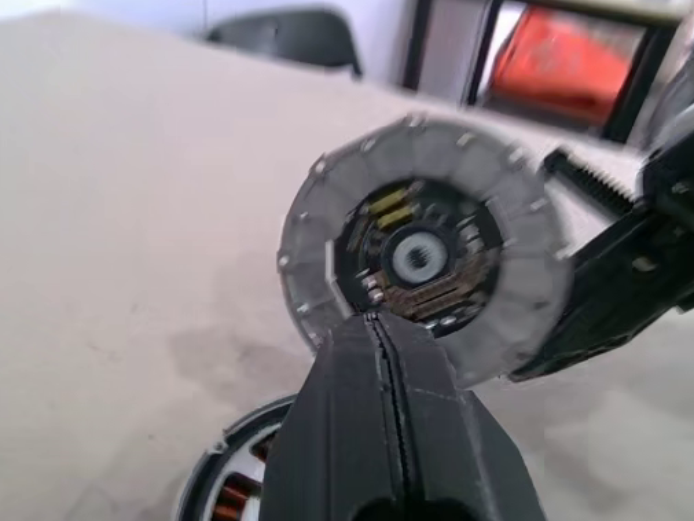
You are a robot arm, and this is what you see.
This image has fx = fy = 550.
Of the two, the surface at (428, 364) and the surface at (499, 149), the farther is the surface at (499, 149).
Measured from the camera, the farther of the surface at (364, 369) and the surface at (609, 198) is the surface at (609, 198).
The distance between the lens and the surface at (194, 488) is 0.150 m.
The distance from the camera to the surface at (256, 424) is 0.162 m.
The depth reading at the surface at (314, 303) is 0.172 m.
